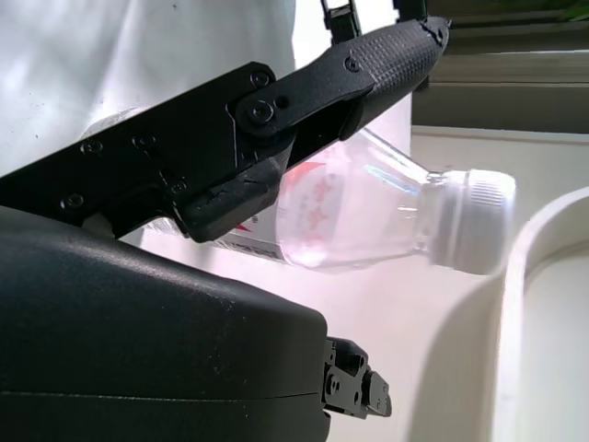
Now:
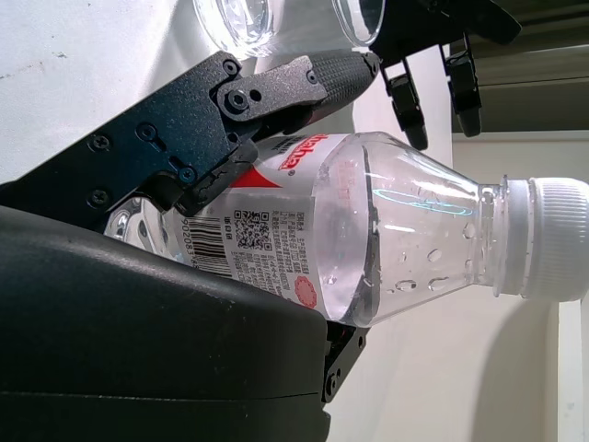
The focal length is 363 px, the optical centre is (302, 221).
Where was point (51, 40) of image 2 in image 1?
out of view
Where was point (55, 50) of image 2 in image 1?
out of view
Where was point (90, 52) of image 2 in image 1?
out of view
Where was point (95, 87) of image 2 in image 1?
out of view
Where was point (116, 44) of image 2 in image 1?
out of view
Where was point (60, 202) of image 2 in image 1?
on the gripper
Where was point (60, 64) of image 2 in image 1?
out of view
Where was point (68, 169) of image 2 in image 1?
on the gripper
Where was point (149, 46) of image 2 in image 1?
out of view
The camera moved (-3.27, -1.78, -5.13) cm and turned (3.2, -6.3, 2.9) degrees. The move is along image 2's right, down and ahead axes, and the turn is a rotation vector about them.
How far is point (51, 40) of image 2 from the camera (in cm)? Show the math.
Match in image 1: out of view, so can't triangulate
Depth ≈ 13.8 cm
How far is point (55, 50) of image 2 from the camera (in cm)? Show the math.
Match in image 1: out of view, so can't triangulate
Depth ≈ 14.0 cm
